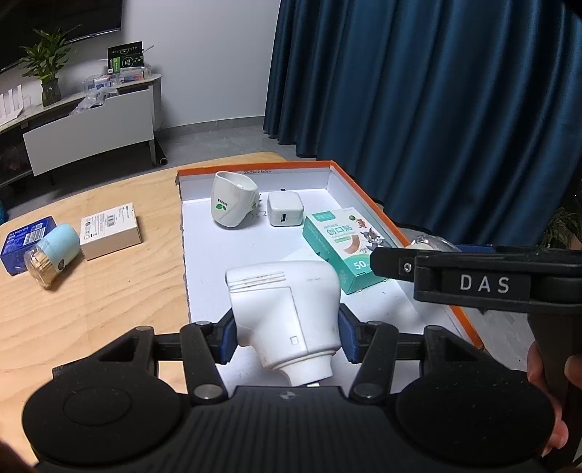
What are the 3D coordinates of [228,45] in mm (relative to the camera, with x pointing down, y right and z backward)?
(-1179, -360, -1222)

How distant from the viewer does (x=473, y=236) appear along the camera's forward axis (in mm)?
832

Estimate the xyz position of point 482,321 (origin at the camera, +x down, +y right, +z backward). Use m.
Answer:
(0.249, 0.669, -0.754)

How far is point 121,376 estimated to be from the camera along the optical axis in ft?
0.190

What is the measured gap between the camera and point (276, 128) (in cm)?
153.0

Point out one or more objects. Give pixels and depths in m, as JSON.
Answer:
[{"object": "tray", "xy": [218, 261], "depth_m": 0.284}]

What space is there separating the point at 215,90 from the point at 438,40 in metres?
1.265

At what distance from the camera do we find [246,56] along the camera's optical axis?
1.319m

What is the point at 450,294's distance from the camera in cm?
9.2

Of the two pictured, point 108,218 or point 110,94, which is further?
point 110,94

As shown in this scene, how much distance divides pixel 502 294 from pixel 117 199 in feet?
1.463

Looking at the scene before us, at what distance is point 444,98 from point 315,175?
0.672 meters

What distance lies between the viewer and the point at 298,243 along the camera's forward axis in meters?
0.320

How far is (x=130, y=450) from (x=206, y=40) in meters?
1.699

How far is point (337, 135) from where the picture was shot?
118.4 cm

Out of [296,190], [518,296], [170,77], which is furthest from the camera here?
[170,77]

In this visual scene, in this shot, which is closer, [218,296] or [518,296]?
[518,296]

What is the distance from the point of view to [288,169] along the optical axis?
1.244 ft
